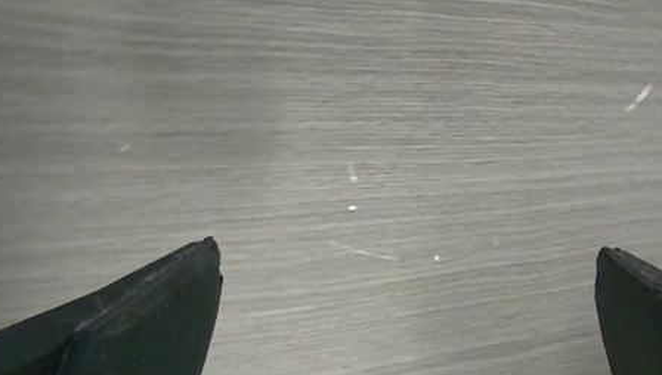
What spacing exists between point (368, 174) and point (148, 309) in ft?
0.676

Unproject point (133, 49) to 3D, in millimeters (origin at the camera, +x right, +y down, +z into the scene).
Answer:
(-79, -56, 271)

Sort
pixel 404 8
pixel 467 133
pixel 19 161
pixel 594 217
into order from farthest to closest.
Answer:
pixel 594 217 > pixel 467 133 > pixel 404 8 > pixel 19 161

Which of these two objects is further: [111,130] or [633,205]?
[633,205]

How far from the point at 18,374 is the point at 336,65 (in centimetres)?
23.5

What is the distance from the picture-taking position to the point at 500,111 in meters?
0.331

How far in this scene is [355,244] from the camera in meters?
0.316

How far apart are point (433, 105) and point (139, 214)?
146 millimetres

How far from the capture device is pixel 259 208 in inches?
11.71

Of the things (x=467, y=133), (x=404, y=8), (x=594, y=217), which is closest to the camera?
(x=404, y=8)

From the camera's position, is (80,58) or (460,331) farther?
(460,331)

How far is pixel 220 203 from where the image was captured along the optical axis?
29.2cm

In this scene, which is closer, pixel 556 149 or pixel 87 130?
pixel 87 130

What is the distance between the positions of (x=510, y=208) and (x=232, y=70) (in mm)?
164

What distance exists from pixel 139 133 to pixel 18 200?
0.052 m

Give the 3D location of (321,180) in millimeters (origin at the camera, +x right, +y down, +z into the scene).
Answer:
(-4, -3, 305)

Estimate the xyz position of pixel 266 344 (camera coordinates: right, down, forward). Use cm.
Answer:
(-2.9, 7.4, 30.9)

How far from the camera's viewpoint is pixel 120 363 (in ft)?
0.342

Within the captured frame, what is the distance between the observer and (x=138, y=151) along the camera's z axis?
27.7 cm

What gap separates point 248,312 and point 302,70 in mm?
114

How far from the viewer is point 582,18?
1.111 ft

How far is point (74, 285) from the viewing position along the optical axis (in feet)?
0.912

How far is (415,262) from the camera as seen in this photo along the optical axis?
0.328 metres
